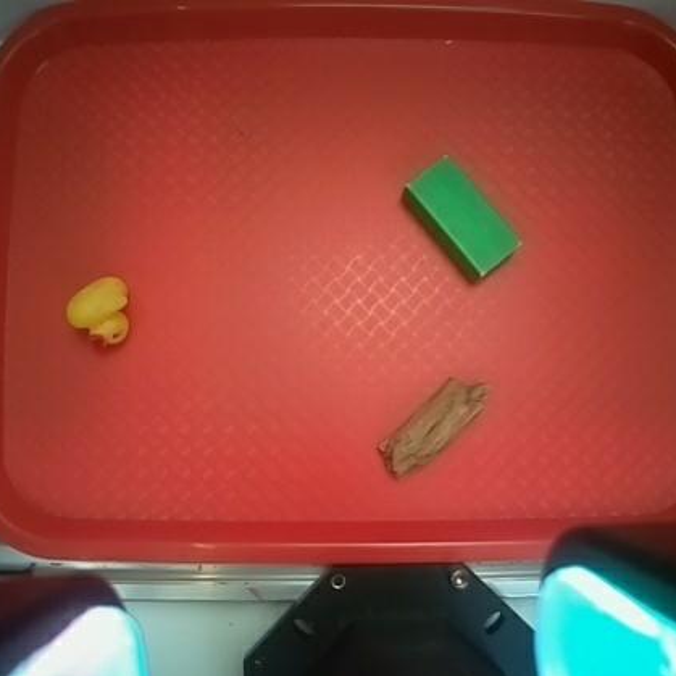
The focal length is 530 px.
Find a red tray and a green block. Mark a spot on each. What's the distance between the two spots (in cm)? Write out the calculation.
Red tray: pixel (218, 152), depth: about 30.4 cm
Green block: pixel (470, 229), depth: about 29.3 cm
Offset in the image plane: about 15.1 cm
Depth offset = 30.4 - 29.3 = 1.1 cm
Distance = sqrt(offset in the image plane^2 + depth offset^2) = sqrt(15.1^2 + 1.1^2) = 15.1 cm
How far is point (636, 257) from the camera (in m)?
0.305
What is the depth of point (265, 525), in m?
0.289
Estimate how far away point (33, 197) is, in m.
0.299
